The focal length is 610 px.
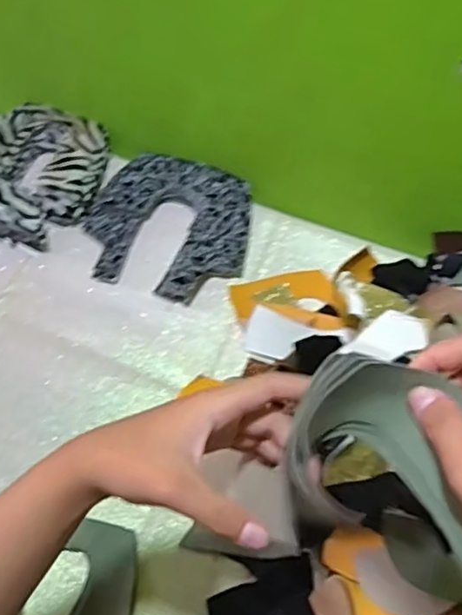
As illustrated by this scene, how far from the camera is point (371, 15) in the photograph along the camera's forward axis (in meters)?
0.565

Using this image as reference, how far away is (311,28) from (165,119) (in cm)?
23.5

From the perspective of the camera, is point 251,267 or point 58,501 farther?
point 251,267

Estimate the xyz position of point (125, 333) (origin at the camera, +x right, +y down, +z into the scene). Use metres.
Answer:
(-0.120, 0.029, 0.691)

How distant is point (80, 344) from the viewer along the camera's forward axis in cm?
67.8

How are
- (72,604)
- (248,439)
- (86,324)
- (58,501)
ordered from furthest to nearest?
1. (86,324)
2. (72,604)
3. (248,439)
4. (58,501)

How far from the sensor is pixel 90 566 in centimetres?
55.0

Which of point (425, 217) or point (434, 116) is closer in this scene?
point (434, 116)

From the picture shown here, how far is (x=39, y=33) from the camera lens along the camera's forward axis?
2.386ft

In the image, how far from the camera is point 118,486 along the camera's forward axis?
315mm

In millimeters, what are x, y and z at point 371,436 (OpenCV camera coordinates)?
(72, 67, 320)

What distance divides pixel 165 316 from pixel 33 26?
383mm

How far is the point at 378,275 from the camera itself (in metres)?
0.738

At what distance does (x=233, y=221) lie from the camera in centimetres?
75.5

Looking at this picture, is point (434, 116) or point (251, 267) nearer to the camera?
point (434, 116)

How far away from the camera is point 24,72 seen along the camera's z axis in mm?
795

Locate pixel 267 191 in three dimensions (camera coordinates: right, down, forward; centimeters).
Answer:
(4.6, -15.1, 80.1)

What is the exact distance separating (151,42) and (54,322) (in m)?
0.340

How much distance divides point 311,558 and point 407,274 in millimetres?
346

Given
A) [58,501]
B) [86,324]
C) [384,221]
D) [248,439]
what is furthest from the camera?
[384,221]

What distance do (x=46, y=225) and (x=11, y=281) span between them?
85mm

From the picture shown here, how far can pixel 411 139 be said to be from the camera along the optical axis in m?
0.663

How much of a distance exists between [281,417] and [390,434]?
6.7cm
